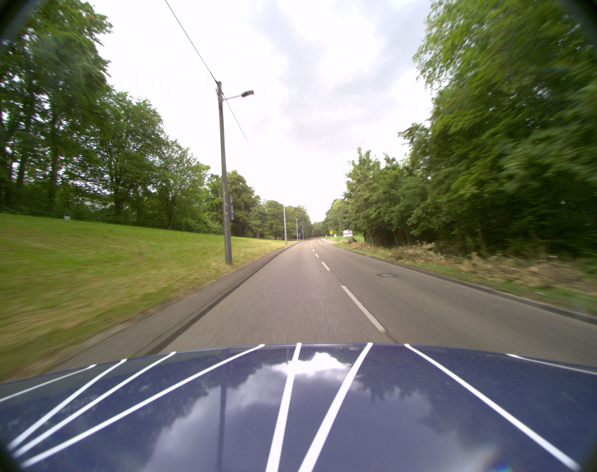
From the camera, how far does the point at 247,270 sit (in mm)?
10340

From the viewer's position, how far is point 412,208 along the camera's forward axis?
13.9m

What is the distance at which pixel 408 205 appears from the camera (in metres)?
13.2

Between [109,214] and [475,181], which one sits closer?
[475,181]

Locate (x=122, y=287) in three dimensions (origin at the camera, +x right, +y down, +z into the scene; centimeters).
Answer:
(-466, 129, 551)

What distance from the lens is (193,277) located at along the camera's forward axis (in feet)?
24.8

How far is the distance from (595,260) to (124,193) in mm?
31586

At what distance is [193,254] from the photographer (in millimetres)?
12424

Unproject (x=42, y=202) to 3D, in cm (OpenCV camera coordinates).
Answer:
(-2027, -279, 1653)

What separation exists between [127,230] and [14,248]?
933cm

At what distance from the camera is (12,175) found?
46.9ft

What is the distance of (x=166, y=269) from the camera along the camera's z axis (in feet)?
26.7

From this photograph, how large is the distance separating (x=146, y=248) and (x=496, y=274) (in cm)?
1397

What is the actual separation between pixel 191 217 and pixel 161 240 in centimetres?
2599

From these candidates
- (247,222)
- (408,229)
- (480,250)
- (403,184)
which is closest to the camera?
(480,250)

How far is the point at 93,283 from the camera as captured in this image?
17.9ft

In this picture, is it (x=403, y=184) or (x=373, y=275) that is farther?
(x=403, y=184)

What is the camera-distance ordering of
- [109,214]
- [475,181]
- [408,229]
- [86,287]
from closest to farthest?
[86,287] → [475,181] → [408,229] → [109,214]

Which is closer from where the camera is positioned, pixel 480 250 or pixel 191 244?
pixel 480 250

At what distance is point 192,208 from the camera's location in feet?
104

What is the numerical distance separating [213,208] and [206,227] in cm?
1884

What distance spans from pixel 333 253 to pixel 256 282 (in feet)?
40.0

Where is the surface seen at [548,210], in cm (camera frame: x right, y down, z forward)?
(847, -93, 712)
